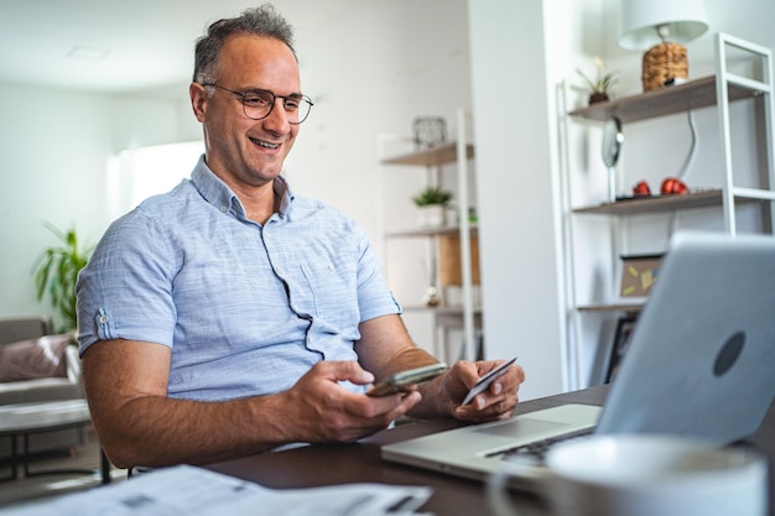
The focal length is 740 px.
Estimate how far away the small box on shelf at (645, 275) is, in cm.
290.1
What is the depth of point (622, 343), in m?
3.012
